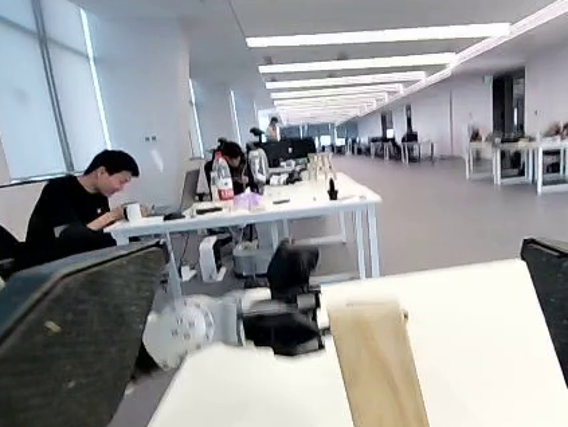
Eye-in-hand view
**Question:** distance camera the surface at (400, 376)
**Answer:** Roughly 24.2 centimeters.

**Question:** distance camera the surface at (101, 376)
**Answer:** Roughly 7.4 centimeters.

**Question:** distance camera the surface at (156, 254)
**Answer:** Roughly 9.3 centimeters.

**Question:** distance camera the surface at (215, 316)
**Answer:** Roughly 43.8 centimeters.

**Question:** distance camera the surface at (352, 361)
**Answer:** Roughly 24.9 centimeters.

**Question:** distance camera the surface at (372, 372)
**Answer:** Roughly 24.6 centimeters.

